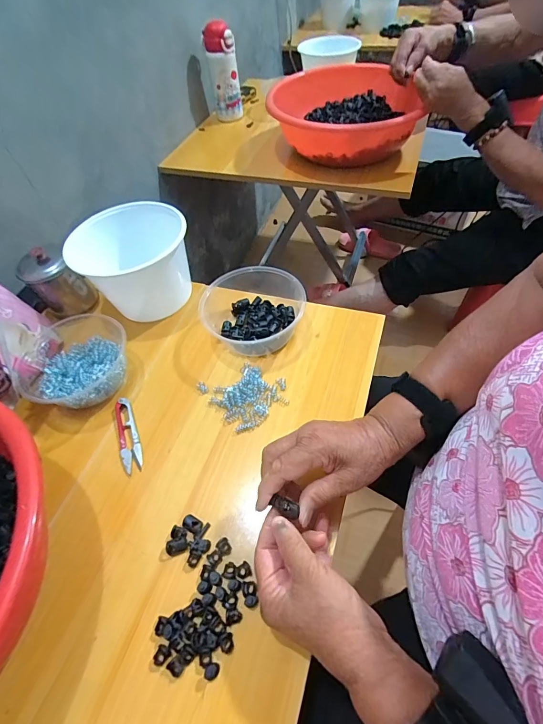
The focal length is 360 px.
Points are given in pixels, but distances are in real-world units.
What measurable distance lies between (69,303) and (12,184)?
0.673ft

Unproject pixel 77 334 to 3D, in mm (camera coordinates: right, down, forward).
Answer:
(-302, -43, 572)

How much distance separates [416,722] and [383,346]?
96.2cm

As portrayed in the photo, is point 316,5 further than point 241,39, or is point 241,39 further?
point 316,5

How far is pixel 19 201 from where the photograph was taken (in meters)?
0.590

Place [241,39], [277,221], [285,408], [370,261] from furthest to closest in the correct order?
[277,221] → [370,261] → [241,39] → [285,408]

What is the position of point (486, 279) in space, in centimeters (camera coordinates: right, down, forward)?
(51.9, -19.8, 84.1)

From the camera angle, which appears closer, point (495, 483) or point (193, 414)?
point (495, 483)

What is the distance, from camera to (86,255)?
1.616ft

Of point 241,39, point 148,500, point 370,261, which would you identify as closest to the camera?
point 148,500

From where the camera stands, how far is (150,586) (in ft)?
1.166

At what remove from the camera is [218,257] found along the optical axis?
123.4 centimetres

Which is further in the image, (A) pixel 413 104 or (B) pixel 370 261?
(B) pixel 370 261

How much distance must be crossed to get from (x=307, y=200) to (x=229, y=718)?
1.050 metres

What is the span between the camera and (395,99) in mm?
826

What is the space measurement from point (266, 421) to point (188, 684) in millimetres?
250

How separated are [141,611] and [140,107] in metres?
0.930

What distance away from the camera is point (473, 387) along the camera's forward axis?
0.323m

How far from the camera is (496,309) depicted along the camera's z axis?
32.3cm

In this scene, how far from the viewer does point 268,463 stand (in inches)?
13.18

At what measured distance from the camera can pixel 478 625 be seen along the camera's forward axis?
0.774 feet

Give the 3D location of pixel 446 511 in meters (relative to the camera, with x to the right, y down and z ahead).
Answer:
(0.139, 0.118, 0.278)

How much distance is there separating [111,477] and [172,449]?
74 mm
